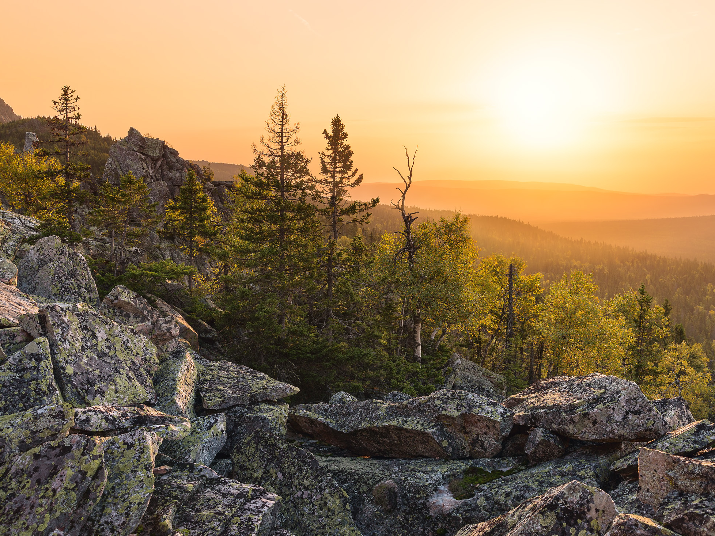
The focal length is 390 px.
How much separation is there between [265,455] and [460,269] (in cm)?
3475

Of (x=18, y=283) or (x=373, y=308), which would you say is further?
(x=373, y=308)

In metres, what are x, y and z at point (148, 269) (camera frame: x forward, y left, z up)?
(19.29, 10.15, -0.06)

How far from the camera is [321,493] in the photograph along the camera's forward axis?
8.41m

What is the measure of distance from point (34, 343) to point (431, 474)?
30.0 feet

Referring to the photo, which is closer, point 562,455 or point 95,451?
point 95,451

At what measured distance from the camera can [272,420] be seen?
35.9ft

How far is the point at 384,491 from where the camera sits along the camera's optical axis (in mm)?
8975

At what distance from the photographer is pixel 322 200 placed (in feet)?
136

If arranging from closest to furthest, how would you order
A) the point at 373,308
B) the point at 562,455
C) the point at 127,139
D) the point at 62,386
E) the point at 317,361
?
the point at 62,386 → the point at 562,455 → the point at 317,361 → the point at 373,308 → the point at 127,139

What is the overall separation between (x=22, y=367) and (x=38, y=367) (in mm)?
235

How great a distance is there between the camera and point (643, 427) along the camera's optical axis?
28.8 ft

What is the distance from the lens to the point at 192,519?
21.0ft

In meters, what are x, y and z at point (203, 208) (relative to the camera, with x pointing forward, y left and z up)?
(49.00, 19.04, 7.43)

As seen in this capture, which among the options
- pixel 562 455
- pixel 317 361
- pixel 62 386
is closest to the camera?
pixel 62 386

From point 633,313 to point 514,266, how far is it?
35037mm

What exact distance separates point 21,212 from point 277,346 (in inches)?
2011

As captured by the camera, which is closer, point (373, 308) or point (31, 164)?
point (373, 308)

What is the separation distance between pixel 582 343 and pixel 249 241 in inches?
1633

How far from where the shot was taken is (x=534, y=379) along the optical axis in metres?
55.2

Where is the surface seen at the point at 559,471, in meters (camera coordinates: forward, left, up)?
(8.93, -4.63, -4.68)

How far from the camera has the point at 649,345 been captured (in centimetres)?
6814

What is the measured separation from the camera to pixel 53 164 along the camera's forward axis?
5819 centimetres
